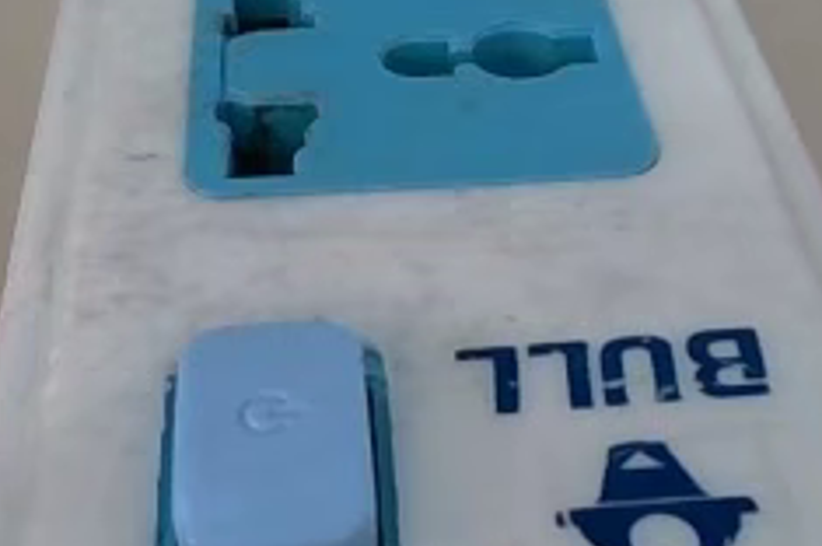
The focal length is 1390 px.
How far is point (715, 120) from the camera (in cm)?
9.6
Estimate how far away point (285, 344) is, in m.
0.08
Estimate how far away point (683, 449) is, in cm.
7.5
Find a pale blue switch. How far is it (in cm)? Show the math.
Position in the image: (278, 519)
Endpoints: (173, 463), (372, 463)
Span in the image = 372 - 173 = 199 px
Real span ≈ 1.0 cm
Depth = focal length * real span / span in the image = 1390 * 1.0 / 199 = 7.0 cm
